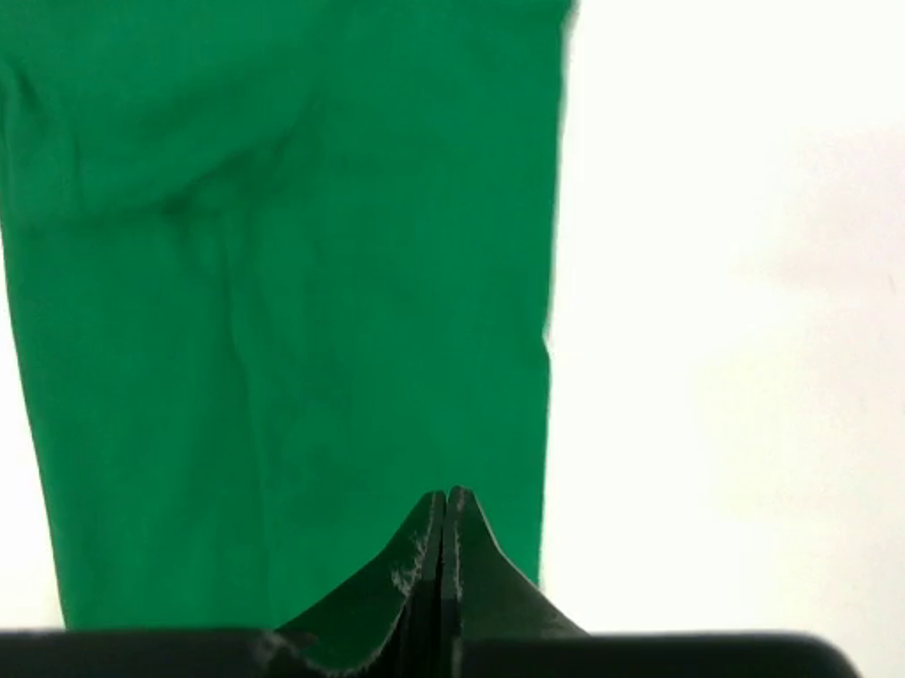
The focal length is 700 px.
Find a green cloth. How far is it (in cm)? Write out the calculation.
Pixel: (277, 192)
Opposite edges: (11, 306), (546, 306)
Apparent size = 546 - 11 = 535 px
Actual size ≈ 19.2 cm
Depth = focal length * actual size / apparent size = 700 * 19.2 / 535 = 25.1 cm
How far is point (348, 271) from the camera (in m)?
0.25
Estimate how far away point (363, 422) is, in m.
0.26
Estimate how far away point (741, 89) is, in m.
0.24
